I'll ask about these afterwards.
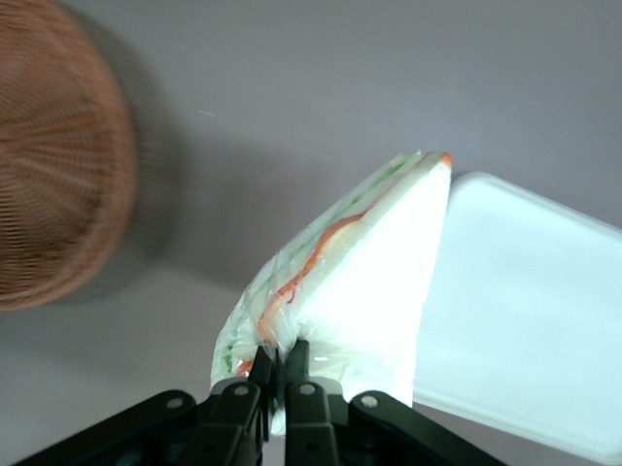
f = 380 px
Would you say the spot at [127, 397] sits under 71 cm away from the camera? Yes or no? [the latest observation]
yes
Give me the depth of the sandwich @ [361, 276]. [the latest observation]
about 13.2 cm
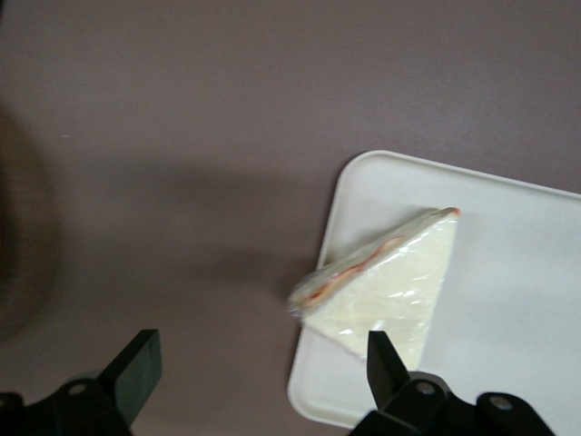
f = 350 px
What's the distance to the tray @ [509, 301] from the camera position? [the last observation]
about 32.0 cm
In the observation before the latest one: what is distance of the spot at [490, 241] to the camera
about 40.1 cm
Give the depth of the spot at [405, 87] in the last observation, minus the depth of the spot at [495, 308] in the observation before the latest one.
-13.2 cm
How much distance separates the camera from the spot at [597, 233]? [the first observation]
about 40.3 cm
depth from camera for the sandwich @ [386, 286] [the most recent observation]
about 29.8 cm
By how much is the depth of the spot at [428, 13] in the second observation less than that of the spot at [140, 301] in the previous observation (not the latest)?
12.9 cm
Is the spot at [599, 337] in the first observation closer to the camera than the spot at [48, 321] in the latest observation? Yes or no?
no
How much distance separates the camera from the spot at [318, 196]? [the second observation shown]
about 31.3 cm
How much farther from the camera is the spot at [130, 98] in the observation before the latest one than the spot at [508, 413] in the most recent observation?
25.9 cm
